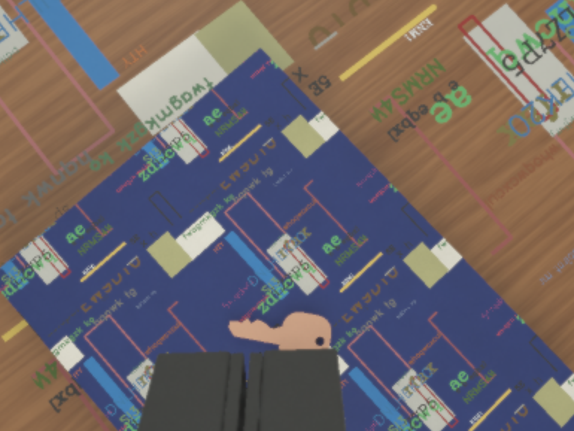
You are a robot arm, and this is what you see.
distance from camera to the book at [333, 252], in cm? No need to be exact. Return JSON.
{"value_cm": 36}
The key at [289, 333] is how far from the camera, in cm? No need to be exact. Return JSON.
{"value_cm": 35}
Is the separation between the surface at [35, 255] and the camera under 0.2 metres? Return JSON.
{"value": false}
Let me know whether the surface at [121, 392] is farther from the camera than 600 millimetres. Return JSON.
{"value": false}
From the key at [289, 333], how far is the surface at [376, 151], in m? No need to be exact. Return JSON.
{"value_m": 0.10}
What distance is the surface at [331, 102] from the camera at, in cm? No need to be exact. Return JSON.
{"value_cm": 40}
